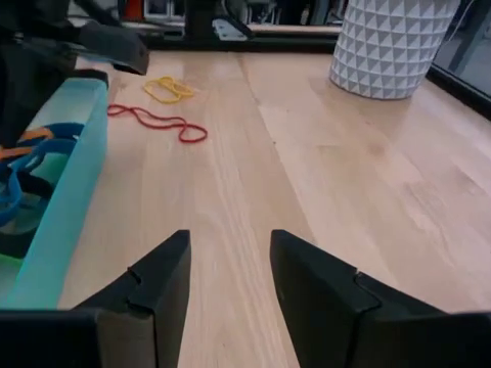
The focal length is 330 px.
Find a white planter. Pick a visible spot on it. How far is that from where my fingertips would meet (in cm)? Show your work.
Where the fingertips would meet: at (229, 242), depth ≈ 10.9 cm
White planter: at (394, 29), depth ≈ 40.6 cm
Forward = object depth - fingertip depth = 40.6 - 10.9 = 29.7 cm
Right of the fingertips ≈ 23.3 cm
Down from the fingertips ≈ -21.3 cm
Straight-line distance = sqrt(forward^2 + right^2 + down^2) = sqrt(29.7^2 + 23.3^2 + (-21.3)^2) = 43.3 cm
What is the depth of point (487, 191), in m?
0.315
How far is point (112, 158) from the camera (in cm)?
33.5
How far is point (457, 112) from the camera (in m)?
0.443
